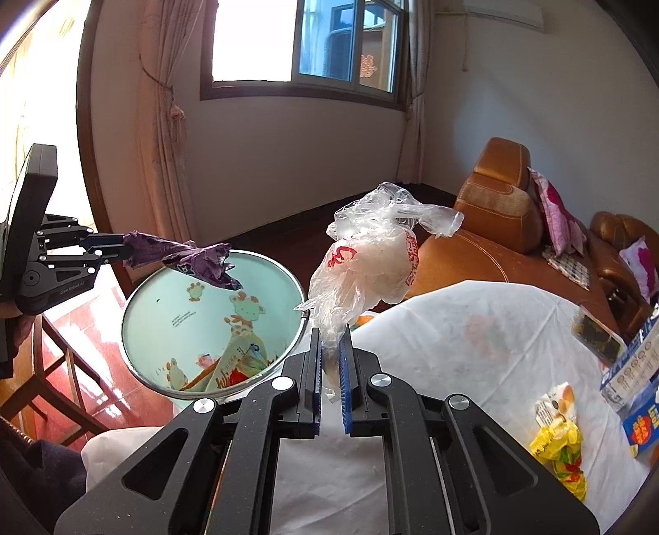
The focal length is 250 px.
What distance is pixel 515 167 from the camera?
0.96 m

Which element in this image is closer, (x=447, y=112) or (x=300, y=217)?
(x=300, y=217)

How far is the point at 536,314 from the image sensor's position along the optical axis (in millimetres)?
247

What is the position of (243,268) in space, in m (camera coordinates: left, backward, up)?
(0.116, -0.344, 0.002)

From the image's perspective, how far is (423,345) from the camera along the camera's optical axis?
212 mm

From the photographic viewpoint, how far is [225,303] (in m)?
0.38

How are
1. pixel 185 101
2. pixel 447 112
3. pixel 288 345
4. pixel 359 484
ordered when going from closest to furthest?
pixel 359 484, pixel 288 345, pixel 185 101, pixel 447 112

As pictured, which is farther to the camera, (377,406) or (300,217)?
(300,217)

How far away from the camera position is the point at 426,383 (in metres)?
0.18

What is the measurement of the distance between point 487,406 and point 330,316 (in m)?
0.17

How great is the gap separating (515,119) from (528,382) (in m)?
2.56

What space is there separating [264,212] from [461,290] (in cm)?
133.0

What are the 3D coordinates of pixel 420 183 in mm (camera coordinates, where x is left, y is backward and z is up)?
(-960, -2360, 877)

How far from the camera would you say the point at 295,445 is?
129 millimetres

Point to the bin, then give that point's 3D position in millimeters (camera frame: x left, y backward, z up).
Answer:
(198,309), at (200, -360, -62)

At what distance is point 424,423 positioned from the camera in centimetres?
5.7

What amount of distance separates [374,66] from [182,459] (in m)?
2.42

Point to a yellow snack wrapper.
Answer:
[560,449]

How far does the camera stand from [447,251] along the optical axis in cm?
82.1

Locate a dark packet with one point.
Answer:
(597,333)
